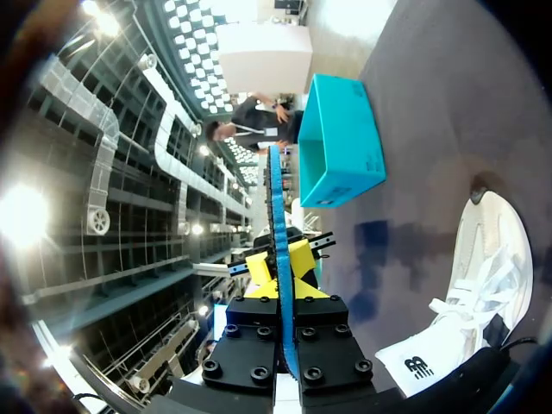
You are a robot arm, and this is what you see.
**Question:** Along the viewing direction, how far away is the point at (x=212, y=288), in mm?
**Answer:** 7349

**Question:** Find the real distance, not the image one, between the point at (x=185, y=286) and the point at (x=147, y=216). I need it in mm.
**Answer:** 3376

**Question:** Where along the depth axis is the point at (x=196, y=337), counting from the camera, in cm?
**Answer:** 569.4

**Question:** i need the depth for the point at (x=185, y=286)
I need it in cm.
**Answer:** 617.0

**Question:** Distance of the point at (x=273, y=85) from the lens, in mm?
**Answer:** 5266

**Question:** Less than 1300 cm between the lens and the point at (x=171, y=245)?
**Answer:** Yes

